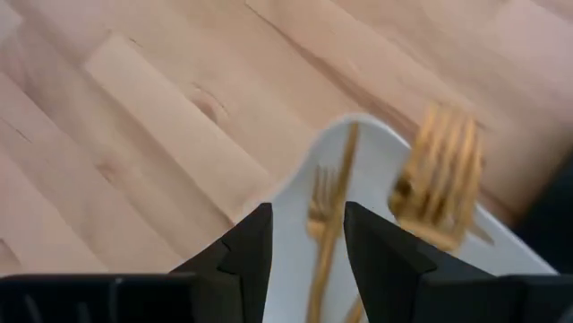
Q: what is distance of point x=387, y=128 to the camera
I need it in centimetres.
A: 21.4 cm
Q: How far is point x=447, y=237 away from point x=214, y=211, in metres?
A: 0.154 m
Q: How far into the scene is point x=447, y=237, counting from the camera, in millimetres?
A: 133 mm
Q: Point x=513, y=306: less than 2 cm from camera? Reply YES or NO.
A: NO
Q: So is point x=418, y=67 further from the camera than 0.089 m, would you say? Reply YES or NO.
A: YES
